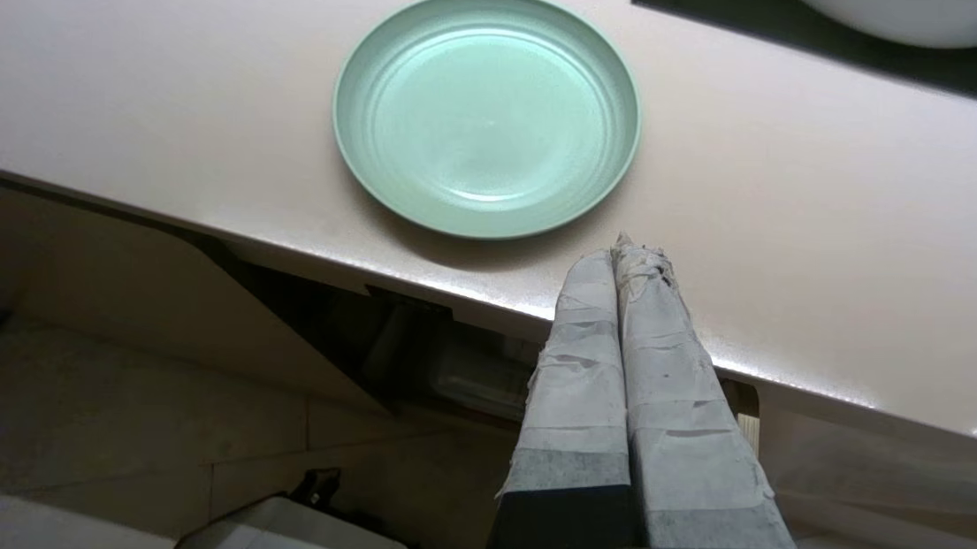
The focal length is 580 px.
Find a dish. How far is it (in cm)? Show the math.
Location: (487, 111)
Edges: (332, 115), (640, 115)
Size in pixels = 640 − 332 = 308 px
Real size ≈ 20.2 cm
Distance from the camera = focal length × real size ÷ size in pixels = 580 × 20.2 ÷ 308 = 38.0 cm
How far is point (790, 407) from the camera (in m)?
0.381
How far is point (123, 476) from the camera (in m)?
1.159
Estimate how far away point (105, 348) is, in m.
1.232
